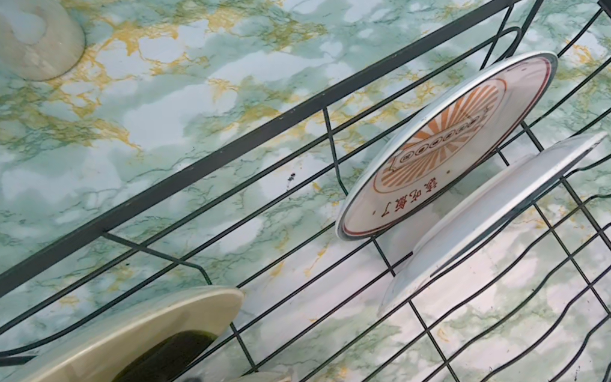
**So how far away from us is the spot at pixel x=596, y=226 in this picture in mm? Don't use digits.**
three hundred twenty millimetres

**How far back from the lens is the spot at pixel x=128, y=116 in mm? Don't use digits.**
three hundred eighty-nine millimetres

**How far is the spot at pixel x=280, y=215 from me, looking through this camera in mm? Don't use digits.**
three hundred fifty-six millimetres

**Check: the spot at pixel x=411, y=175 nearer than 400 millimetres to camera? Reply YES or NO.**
YES

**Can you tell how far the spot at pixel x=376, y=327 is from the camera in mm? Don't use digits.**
three hundred twenty-two millimetres

